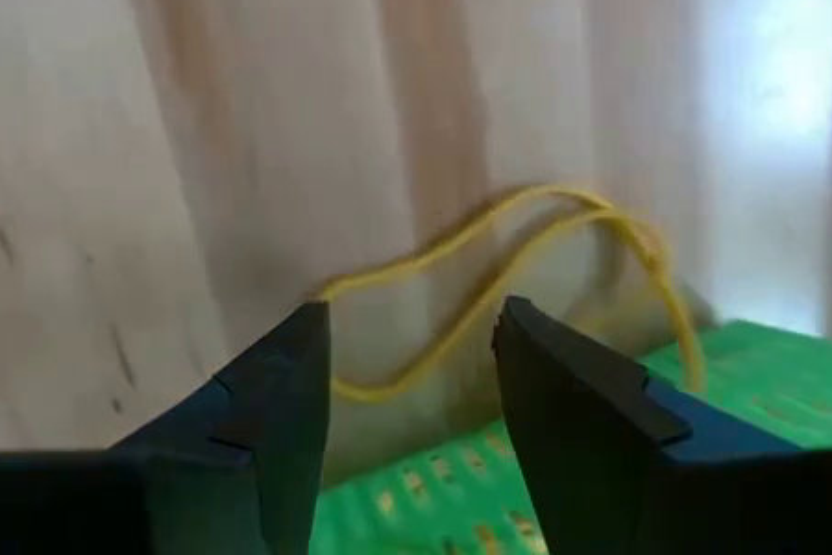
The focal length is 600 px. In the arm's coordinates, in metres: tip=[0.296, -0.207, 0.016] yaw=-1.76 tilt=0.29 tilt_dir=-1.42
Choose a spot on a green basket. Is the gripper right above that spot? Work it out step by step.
Green basket: at (827, 394)
Going straight down, the gripper lands at: (385, 282)
Gap right in the picture ≈ 0.079 m
Gap up in the picture ≈ -0.017 m
Picture right, in the arm's axes = (cos(yaw), sin(yaw)) = (cos(-1.76), sin(-1.76)) = (-0.188, -0.982)
Picture up, in the arm's axes = (-sin(yaw), cos(yaw)) = (0.982, -0.188)
Move = gap right × picture right + gap up × picture up = 0.079 × (-0.188, -0.982) + (-0.017) × (0.982, -0.188) = (-0.032, -0.074) m
Target = tip + move = (0.296, -0.207) + (-0.032, -0.074) = (0.264, -0.281) m
Distance to move = √((-0.032)² + (-0.074)²) = 0.081 m
Lined up (within 0.02 m)? 0.081 ≥ 0.02, so no
